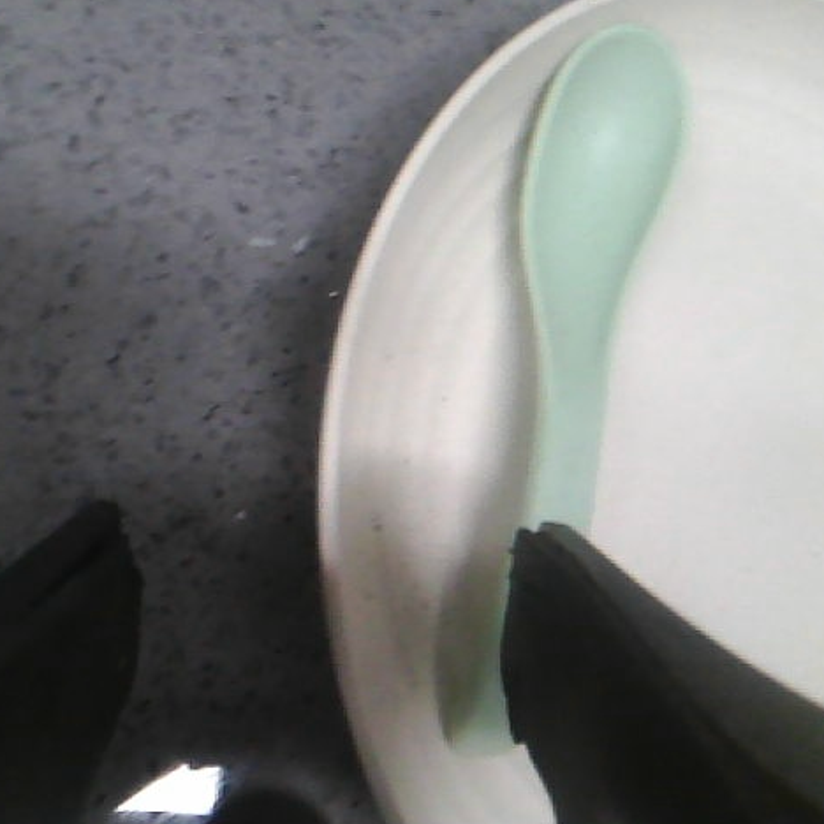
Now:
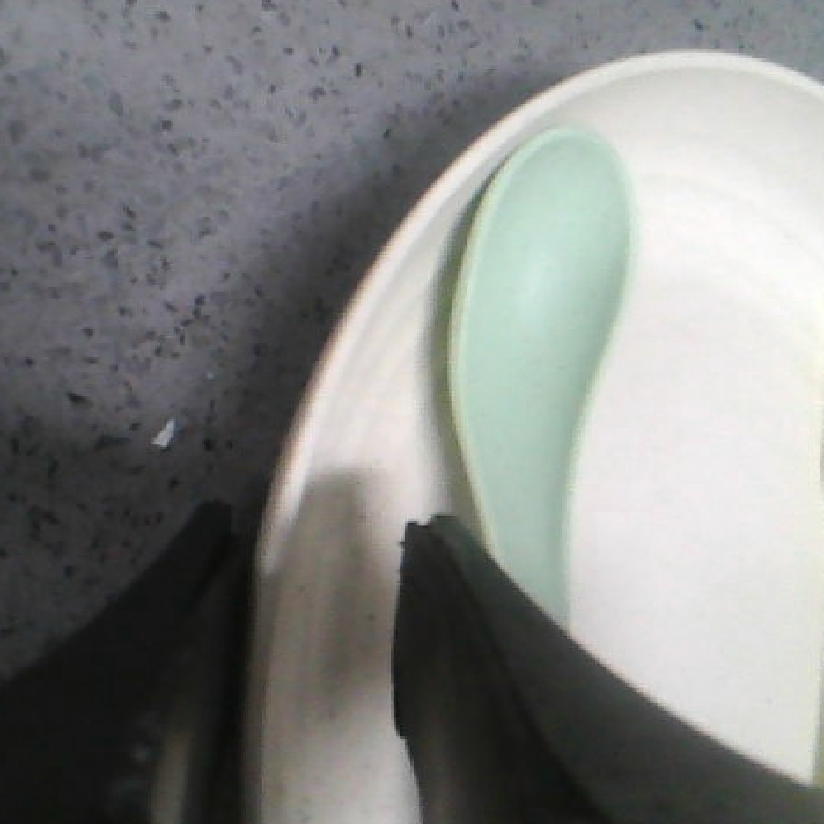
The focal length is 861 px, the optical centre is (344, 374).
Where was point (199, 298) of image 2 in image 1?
[329, 148]
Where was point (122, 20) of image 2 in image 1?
out of view
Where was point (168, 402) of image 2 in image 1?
[301, 218]
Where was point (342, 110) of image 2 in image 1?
[447, 24]
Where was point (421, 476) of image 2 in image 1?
[497, 294]
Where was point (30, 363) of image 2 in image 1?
[206, 175]
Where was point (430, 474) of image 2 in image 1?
[504, 294]
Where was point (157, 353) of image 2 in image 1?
[295, 182]
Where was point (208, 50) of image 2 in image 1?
out of view
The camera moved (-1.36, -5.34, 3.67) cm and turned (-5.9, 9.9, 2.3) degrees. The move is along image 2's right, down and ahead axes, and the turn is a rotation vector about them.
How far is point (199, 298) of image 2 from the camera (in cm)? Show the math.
Match in image 1: (329, 148)
Lens distortion: small
With the camera's turn undone = (329, 148) rotated by (5.9, -9.9, -2.3) degrees = (164, 48)
Disparity in y = 48 − 298 = -250 px
Pixels from centre = 48 − 374 = -326 px
Depth = (focal length × move down − pixels from centre × move ahead) / disparity = (861 × (-5.34) − (-326) × 3.67) / (-250) = (-4597.74 − (-1196.42)) / (-250) = -3401.32 / (-250) = 13.6 cm
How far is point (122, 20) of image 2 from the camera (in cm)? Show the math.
Match in image 1: out of view, so can't triangulate
Depth by eye ≈ 13.6 cm
